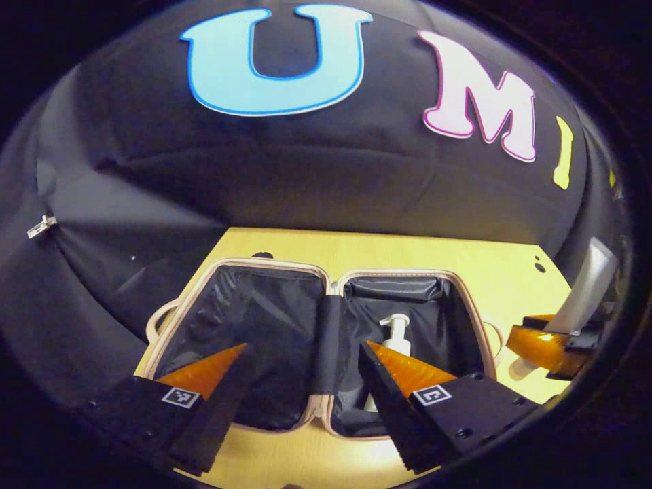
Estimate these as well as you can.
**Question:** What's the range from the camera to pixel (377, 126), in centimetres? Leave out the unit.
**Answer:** 31.5

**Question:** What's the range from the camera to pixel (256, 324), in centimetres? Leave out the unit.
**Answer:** 30.3

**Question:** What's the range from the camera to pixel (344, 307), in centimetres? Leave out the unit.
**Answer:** 31.7

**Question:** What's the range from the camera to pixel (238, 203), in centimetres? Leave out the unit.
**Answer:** 49.9

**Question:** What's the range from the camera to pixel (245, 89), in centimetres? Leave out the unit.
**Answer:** 24.1

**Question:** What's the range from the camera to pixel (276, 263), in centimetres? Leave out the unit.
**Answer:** 40.0

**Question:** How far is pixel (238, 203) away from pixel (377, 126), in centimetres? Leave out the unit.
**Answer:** 37.1

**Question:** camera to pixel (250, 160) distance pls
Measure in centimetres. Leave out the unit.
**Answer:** 37.7

